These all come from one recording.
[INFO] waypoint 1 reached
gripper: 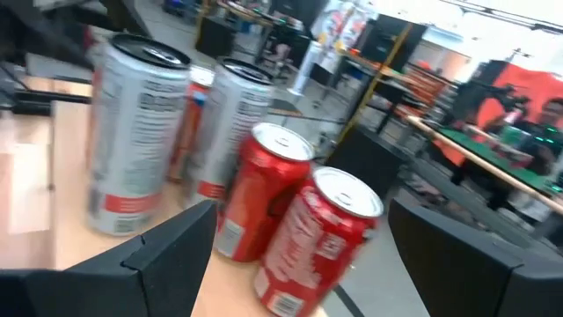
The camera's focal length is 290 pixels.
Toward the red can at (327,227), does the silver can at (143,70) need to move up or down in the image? down
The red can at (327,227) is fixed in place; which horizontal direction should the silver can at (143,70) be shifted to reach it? right
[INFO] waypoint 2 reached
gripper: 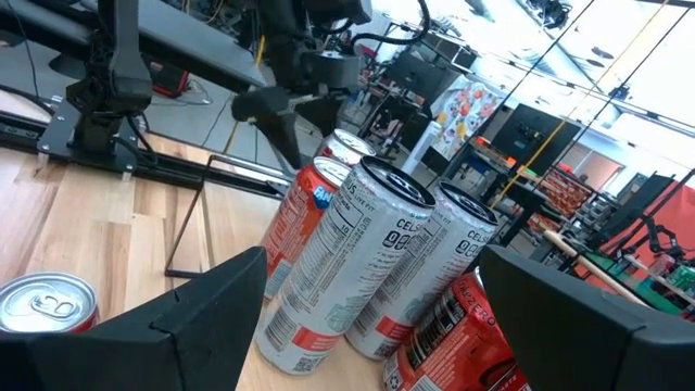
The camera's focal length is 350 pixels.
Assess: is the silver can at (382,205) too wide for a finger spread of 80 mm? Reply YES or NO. NO.
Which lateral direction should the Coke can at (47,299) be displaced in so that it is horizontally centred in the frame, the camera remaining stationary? right
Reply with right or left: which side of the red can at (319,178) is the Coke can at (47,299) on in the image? left
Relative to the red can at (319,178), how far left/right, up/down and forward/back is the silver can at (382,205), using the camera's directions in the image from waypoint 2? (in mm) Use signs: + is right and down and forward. 39, 18, -62
